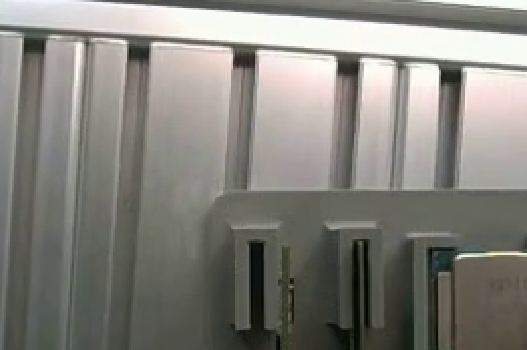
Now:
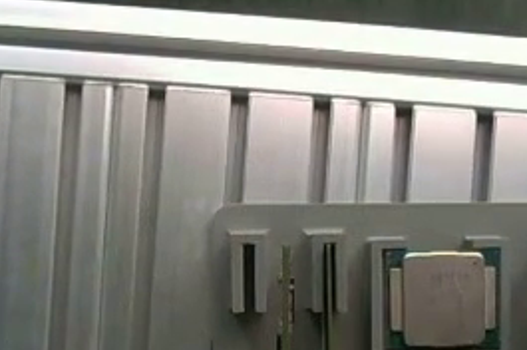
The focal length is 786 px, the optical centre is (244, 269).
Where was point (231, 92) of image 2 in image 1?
[234, 49]
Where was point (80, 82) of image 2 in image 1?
[42, 37]
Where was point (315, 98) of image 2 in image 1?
[339, 57]
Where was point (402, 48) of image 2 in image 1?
out of view
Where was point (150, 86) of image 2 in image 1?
[130, 42]
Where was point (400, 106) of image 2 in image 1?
[447, 68]
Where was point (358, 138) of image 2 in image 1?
[394, 107]
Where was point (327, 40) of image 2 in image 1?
out of view
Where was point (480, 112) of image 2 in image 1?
out of view
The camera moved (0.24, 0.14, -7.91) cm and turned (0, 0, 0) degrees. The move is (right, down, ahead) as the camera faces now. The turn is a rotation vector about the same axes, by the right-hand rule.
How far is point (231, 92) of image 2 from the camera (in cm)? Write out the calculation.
Same point in image 1: (234, 49)
Lens distortion: small
Without the rotation = (234, 49) rotated by (0, 0, 0) degrees = (234, 49)
Parallax in y = 49 - 92 = -43 px
Pixels from centre = 49 - 269 = -220 px
Depth = (focal length * move down - pixels from centre * move ahead) / parallax = (786 * 0.14 - (-220) * (-7.91)) / (-43) = (110.04 - 1740.2) / (-43) = -1630.16 / (-43) = 37.9 cm
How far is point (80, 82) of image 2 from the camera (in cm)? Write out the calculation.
Same point in image 1: (42, 37)
Lens distortion: small
Without the rotation = (42, 37) rotated by (0, 0, 0) degrees = (42, 37)
Parallax in y = 37 - 82 = -45 px
Pixels from centre = 37 - 269 = -232 px
Depth = (focal length * move down - pixels from centre * move ahead) / parallax = (786 * 0.14 - (-232) * (-7.91)) / (-45) = (110.04 - 1835.12) / (-45) = -1725.08 / (-45) = 38.3 cm
